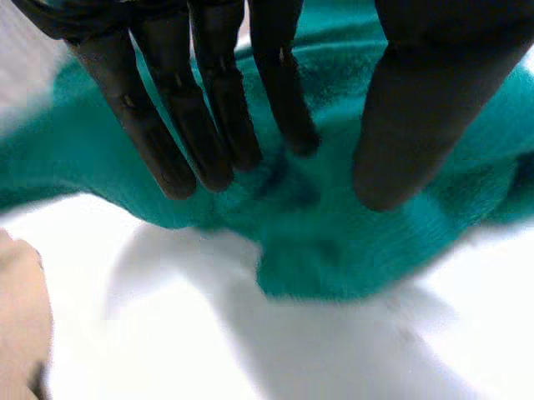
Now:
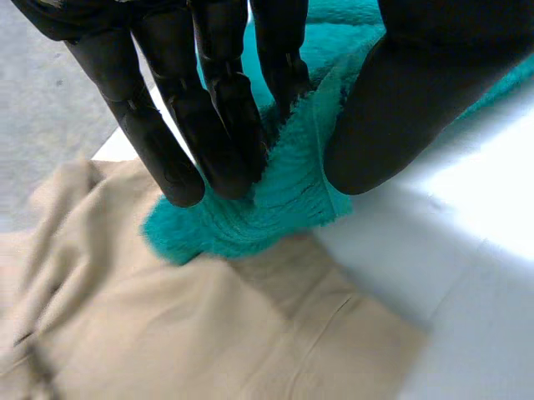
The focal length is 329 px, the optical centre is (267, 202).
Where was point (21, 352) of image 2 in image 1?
out of view
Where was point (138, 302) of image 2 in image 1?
out of view
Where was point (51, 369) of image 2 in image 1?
out of view
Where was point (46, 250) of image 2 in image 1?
out of view
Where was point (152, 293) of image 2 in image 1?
out of view
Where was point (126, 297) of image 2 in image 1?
out of view
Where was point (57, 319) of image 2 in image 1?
out of view
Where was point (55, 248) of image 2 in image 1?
out of view
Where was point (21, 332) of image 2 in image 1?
out of view
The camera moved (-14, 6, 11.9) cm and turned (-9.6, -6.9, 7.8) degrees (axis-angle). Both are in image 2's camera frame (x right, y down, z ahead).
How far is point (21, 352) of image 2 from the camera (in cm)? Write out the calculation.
In image 1: out of view, so can't triangulate
Depth by eye ~ 20.9 cm
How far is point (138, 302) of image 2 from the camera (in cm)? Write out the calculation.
In image 1: out of view, so can't triangulate
Depth by eye ~ 19.9 cm
